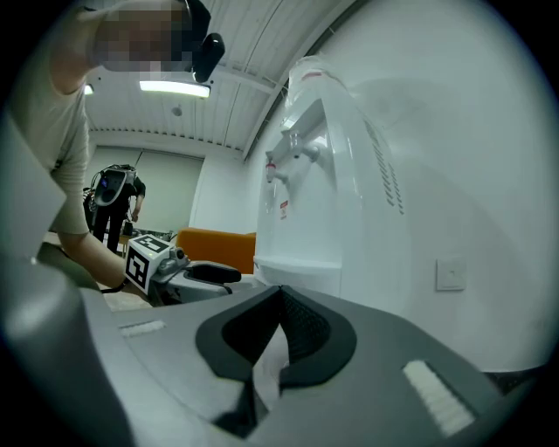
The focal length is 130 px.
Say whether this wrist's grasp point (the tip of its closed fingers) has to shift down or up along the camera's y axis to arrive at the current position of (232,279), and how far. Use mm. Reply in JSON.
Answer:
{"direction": "down", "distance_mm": 59}

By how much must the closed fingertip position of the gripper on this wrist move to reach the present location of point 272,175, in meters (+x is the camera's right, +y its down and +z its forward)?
(-0.017, -0.161, 0.187)

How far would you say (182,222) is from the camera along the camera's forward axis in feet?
8.120

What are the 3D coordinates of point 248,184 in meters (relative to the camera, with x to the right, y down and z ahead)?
(-0.701, -0.768, 2.624)

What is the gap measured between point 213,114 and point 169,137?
4.643 ft

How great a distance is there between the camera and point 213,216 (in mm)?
2575

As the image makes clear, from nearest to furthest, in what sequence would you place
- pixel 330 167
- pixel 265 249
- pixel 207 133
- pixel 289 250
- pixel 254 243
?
pixel 330 167, pixel 289 250, pixel 265 249, pixel 254 243, pixel 207 133

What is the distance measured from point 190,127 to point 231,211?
211.5 centimetres

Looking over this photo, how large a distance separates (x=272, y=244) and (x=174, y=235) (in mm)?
2849

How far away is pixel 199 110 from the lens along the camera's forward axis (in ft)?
5.956

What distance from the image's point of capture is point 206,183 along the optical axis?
2.632m

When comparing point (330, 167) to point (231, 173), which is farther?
point (231, 173)

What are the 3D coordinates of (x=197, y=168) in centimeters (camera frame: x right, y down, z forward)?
(-206.2, -131.4, 278.0)

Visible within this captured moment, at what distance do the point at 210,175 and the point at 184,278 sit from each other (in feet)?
10.355

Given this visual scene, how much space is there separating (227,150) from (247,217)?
6.482 feet

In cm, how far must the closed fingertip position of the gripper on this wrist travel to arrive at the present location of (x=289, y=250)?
16.3

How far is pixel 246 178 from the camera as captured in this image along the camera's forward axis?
2915 mm

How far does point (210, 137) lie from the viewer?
255.8 centimetres

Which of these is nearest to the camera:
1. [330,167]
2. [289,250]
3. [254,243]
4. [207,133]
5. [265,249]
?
[330,167]

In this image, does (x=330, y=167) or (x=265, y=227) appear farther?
(x=265, y=227)

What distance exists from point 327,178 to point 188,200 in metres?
3.280

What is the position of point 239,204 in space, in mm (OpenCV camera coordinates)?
(-953, -385, 2857)

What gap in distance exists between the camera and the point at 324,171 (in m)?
0.209

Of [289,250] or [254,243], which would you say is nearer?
[289,250]

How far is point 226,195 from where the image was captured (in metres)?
2.773

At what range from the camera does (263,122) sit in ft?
6.911

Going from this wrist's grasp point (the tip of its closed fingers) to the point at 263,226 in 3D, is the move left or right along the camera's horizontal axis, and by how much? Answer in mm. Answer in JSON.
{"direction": "left", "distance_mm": 45}
